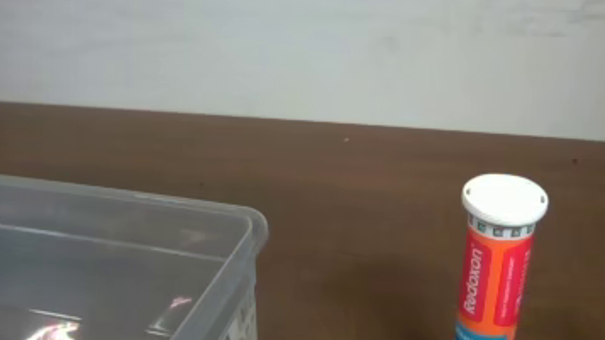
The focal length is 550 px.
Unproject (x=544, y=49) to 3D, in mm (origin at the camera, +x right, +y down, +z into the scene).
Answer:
(244, -121, 530)

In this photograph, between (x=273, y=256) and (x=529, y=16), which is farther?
(x=529, y=16)

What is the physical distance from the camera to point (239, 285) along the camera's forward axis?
25.7cm

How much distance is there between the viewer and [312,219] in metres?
0.46

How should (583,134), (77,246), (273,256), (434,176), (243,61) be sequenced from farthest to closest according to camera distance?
(243,61)
(583,134)
(434,176)
(273,256)
(77,246)

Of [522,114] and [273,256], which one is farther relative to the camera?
[522,114]

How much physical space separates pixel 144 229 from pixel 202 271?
0.04m

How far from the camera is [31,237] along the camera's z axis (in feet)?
1.13

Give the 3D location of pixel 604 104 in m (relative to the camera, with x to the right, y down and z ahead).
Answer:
(0.312, -0.069, 0.537)

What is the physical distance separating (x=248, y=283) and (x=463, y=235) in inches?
8.60

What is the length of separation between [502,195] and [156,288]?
0.21 metres

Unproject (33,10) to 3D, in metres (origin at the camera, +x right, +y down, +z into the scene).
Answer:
(-0.306, -0.183, 0.667)

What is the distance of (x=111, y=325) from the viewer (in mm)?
361

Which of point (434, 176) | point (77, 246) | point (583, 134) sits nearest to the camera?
point (77, 246)

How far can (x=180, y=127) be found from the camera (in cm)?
64.0

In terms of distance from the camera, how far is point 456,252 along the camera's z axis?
1.327ft

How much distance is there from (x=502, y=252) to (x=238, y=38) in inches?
18.23

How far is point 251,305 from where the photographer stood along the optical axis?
282 mm

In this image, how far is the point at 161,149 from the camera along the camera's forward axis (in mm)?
592

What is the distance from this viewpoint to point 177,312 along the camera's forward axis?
33.4cm

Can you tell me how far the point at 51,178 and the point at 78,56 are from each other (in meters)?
0.20

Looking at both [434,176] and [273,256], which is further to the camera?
[434,176]

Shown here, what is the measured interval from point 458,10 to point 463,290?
378mm
